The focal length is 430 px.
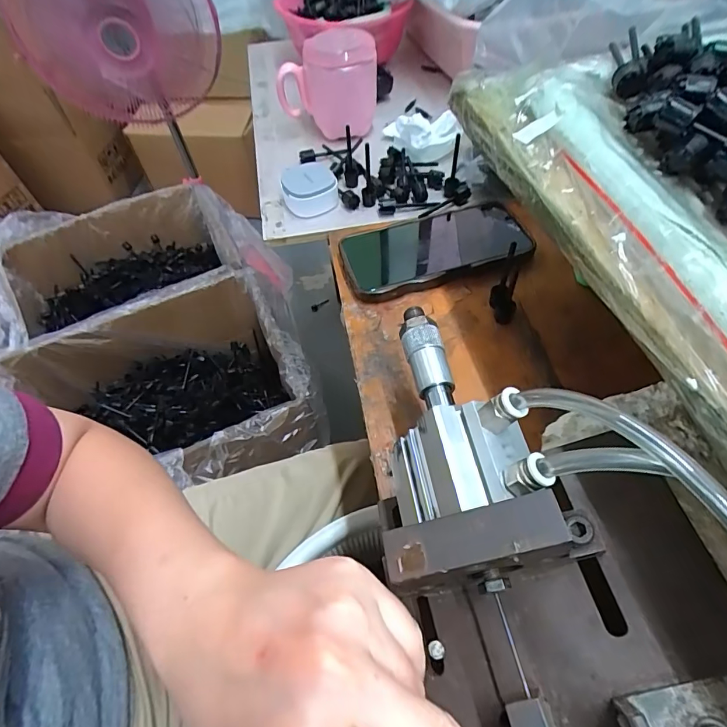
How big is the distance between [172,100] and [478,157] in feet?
3.864

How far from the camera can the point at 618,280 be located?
0.191m

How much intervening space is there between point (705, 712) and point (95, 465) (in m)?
0.323

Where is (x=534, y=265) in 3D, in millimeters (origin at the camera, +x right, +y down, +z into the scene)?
(150, -86, 382)

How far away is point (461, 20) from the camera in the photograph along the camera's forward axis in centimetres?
51.3

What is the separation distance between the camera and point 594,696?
0.185 m

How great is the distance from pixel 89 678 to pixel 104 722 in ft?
0.105

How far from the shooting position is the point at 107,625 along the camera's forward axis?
334 millimetres

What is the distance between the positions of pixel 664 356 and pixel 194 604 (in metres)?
0.212

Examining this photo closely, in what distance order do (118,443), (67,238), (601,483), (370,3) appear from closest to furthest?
(601,483), (118,443), (370,3), (67,238)

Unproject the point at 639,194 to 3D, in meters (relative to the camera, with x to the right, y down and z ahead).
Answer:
(0.126, -0.078, 0.199)

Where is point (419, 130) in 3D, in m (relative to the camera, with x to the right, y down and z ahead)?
(0.058, -0.243, 0.455)

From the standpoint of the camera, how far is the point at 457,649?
21.0 centimetres

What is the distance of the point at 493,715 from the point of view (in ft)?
0.636

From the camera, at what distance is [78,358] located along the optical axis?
0.745 m

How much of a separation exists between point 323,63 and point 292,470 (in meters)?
0.429

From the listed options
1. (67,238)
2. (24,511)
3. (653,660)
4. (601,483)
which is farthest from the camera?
(67,238)

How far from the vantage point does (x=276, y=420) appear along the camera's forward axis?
2.013 ft

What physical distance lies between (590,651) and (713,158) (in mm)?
231

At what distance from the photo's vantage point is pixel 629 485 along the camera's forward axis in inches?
8.76

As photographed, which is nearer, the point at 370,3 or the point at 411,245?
the point at 411,245

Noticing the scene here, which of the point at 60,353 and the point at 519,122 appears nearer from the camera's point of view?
the point at 519,122

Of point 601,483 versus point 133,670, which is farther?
point 133,670
